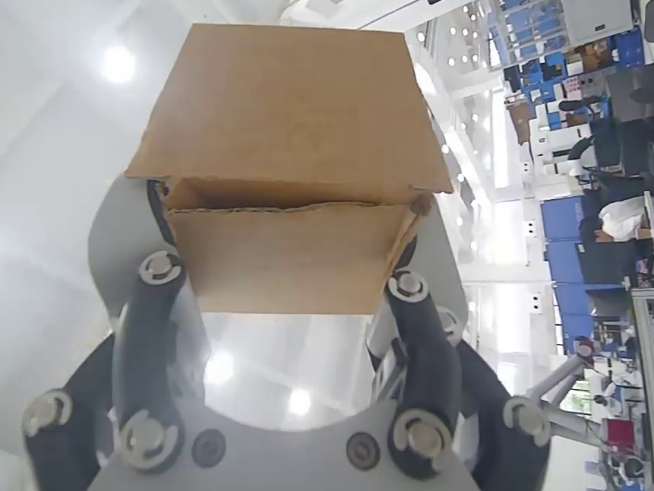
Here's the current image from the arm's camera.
(1) Grasp planning: width of the cardboard seen at column 293, row 147?
A. 0.086 meters
B. 0.140 meters
Solution: A
